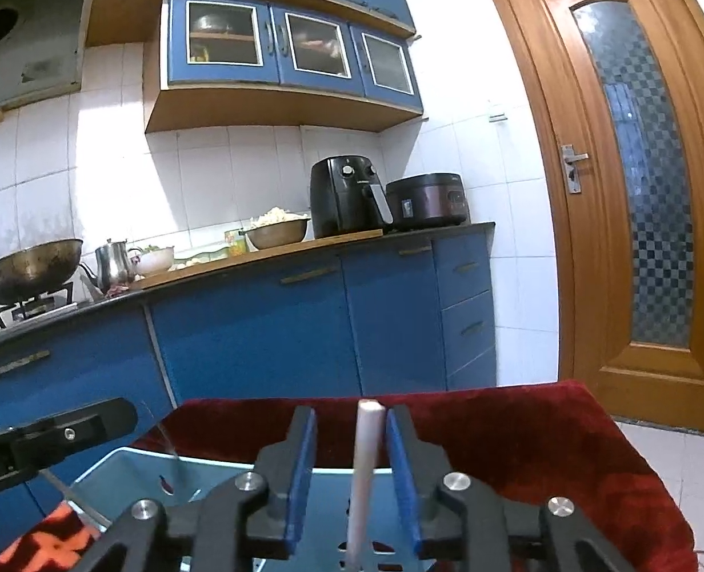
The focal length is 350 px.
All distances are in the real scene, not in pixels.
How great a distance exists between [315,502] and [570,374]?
1376 mm

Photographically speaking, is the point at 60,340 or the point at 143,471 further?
the point at 60,340

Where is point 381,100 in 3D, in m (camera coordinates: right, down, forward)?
(0.115, -0.735, 1.240)

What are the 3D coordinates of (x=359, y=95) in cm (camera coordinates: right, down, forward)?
(2.7, -71.4, 116.8)

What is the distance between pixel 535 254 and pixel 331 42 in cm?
111.5

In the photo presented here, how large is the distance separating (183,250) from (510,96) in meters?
1.324

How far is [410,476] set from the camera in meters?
0.080

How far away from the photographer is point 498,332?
140.6 centimetres

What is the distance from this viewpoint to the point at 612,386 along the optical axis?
3.335 ft

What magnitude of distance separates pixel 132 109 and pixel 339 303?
0.990m

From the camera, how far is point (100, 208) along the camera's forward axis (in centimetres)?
88.3

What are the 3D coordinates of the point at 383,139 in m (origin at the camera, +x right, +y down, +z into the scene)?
(0.156, -0.734, 1.634)

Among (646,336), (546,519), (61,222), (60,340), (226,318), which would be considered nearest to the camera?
(546,519)

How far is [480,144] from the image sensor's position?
1282 millimetres

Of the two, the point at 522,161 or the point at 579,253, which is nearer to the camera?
the point at 579,253

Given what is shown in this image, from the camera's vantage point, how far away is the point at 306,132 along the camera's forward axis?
138.4cm

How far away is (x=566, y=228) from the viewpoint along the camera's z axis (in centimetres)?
109.5

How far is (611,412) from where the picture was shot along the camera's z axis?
1.022 meters

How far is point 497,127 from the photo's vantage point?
120.7 centimetres

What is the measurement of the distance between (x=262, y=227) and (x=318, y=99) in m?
0.536

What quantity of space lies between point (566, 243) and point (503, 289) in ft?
1.121

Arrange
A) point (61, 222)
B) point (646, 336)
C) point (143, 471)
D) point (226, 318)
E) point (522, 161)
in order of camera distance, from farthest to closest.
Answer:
point (522, 161) > point (646, 336) > point (61, 222) > point (226, 318) > point (143, 471)

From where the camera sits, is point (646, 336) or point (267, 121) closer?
point (646, 336)
